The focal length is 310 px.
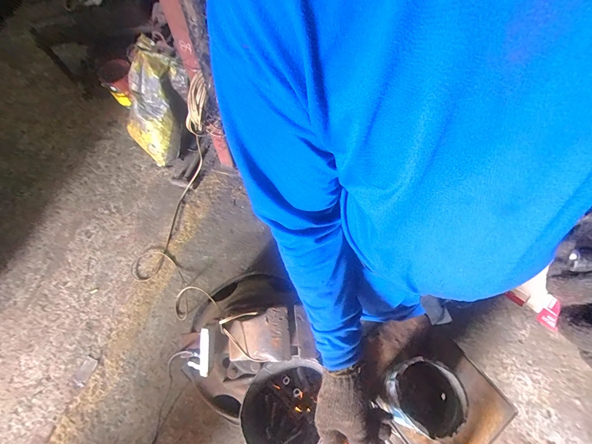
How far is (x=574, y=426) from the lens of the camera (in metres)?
1.227

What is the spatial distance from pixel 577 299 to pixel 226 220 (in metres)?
1.439

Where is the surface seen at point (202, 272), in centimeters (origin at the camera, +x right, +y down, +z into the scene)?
(-43.9, 24.0, 144.2)

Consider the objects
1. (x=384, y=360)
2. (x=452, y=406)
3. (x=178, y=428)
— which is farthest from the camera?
(x=178, y=428)

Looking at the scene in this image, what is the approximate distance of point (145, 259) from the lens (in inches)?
57.85

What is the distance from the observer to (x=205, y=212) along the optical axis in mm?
1591

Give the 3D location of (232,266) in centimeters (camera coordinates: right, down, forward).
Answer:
(-30.0, 21.1, 144.3)

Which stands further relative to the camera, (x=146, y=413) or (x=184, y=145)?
(x=184, y=145)

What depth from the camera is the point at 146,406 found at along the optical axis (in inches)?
48.42

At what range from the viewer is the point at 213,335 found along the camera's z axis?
0.829 m

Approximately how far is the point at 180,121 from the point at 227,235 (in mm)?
667

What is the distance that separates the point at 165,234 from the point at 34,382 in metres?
0.785

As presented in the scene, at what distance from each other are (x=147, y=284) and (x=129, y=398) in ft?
1.533

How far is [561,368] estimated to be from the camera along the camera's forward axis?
4.316 ft

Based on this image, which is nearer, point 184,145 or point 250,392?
point 250,392

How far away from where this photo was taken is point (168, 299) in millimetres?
1399

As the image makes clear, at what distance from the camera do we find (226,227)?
1.562 metres

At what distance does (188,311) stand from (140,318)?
230mm

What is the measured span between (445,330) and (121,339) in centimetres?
130.4

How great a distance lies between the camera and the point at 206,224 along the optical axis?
156.8 centimetres

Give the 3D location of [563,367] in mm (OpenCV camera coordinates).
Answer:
(1152, 628, 1316)

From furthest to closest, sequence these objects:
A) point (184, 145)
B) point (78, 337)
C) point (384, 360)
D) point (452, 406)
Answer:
point (184, 145) > point (78, 337) > point (384, 360) > point (452, 406)

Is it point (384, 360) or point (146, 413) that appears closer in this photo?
point (384, 360)
